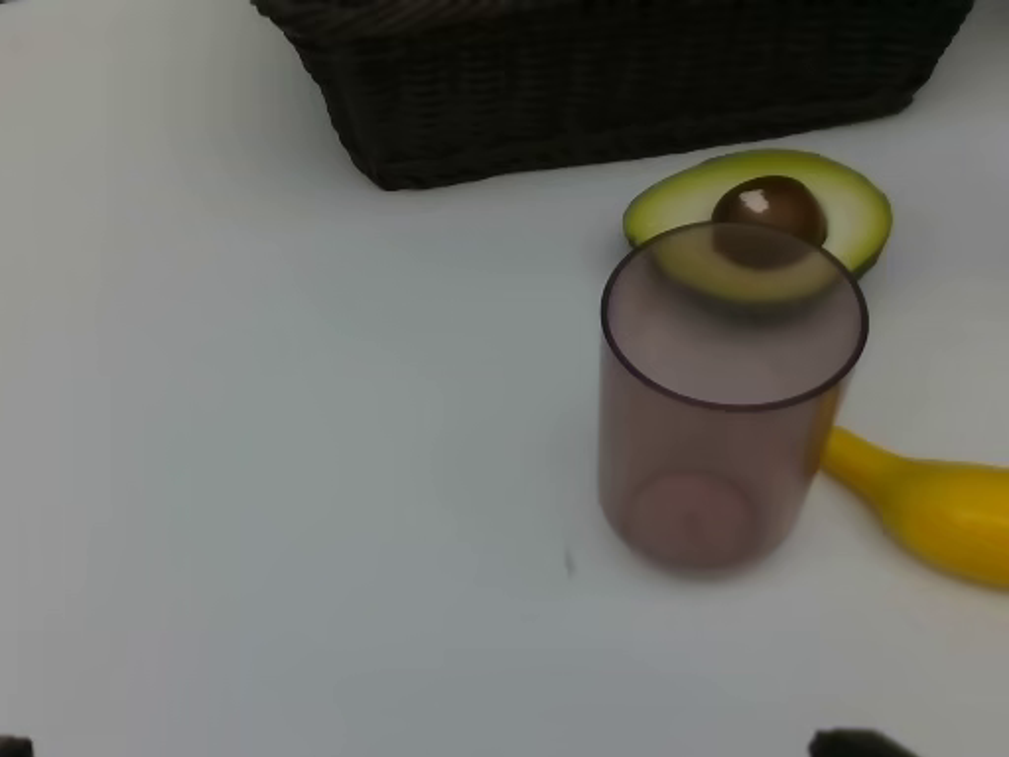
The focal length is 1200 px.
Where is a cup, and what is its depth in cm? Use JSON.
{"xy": [732, 424], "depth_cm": 30.2}
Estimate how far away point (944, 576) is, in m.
0.364
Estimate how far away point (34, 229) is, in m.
0.480
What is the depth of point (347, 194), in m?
0.483
